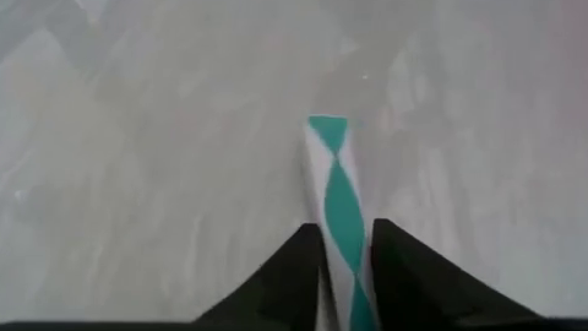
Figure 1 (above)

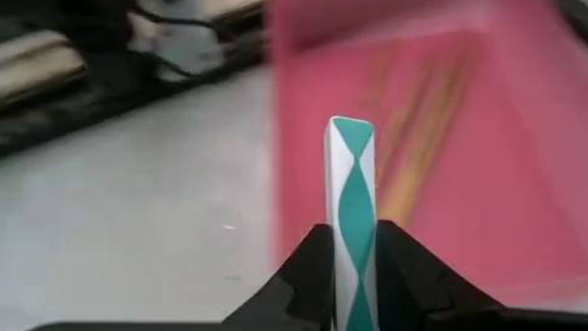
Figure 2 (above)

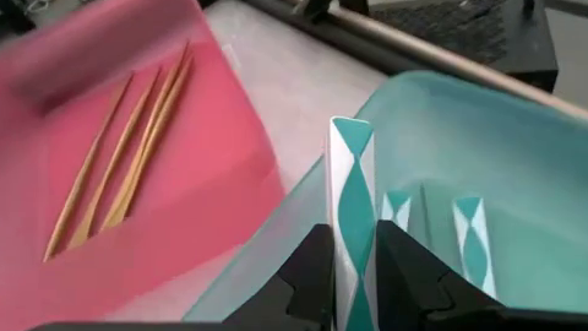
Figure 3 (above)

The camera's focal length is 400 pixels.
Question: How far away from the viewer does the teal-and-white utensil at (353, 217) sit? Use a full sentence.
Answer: The depth at the teal-and-white utensil at (353, 217) is 94 millimeters.

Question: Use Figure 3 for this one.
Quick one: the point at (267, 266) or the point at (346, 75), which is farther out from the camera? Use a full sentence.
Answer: Between the point at (267, 266) and the point at (346, 75), the one that lies farther from the camera is the point at (346, 75).

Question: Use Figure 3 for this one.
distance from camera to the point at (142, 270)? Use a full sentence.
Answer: The depth of the point at (142, 270) is 212 millimeters.

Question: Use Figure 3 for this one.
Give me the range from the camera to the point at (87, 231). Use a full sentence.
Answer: As far as I can tell, the point at (87, 231) is 269 millimeters from the camera.

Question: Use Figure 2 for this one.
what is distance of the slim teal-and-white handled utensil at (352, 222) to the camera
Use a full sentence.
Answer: In camera coordinates, the slim teal-and-white handled utensil at (352, 222) has a depth of 98 millimeters.

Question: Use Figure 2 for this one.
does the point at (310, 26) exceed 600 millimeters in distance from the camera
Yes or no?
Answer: No

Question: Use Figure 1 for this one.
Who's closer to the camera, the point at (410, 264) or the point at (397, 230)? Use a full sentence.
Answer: Between the point at (410, 264) and the point at (397, 230), the one that comes first in depth is the point at (410, 264).

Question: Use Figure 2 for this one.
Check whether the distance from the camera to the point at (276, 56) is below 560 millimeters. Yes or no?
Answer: Yes

